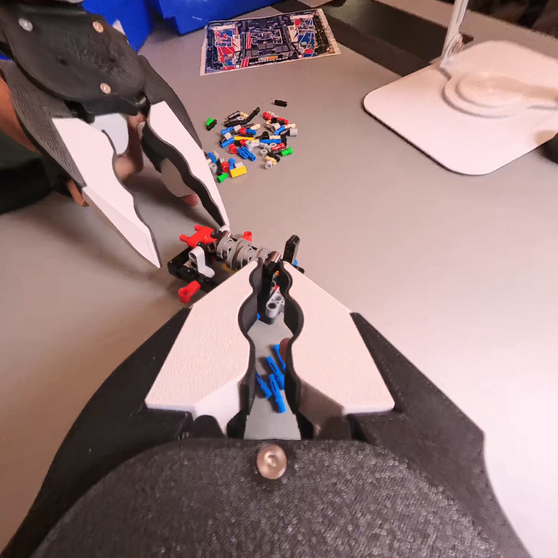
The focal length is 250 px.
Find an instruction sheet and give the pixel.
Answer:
(265,41)

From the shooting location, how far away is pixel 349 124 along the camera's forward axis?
0.29 m

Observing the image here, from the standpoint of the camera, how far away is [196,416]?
0.199 ft

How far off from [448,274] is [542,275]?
0.06 meters

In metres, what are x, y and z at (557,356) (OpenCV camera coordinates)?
(0.177, 0.050, 0.163)

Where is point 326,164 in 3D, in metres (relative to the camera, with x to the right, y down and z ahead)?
(0.048, -0.117, 0.264)

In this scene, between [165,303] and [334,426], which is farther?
[165,303]

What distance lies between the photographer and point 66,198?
10.66 inches

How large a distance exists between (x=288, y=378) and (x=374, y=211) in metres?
0.20

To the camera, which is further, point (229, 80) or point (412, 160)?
point (229, 80)

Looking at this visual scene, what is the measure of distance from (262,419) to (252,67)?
0.45 m

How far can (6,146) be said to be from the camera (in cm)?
22.6

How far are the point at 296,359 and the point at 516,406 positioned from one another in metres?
0.17

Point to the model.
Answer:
[229,249]

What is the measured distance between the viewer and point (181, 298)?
0.17 meters

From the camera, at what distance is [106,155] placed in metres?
0.16

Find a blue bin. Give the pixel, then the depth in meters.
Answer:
[200,5], 0.420 meters

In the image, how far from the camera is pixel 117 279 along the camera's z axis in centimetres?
21.5

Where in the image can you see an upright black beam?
(263, 287)

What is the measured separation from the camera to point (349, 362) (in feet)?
0.24

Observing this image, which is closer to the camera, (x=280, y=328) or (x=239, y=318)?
(x=239, y=318)
